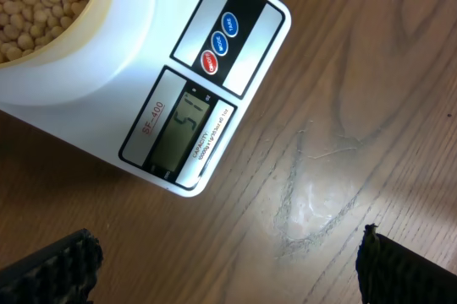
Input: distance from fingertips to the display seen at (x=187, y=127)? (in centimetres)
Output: 10.8 cm
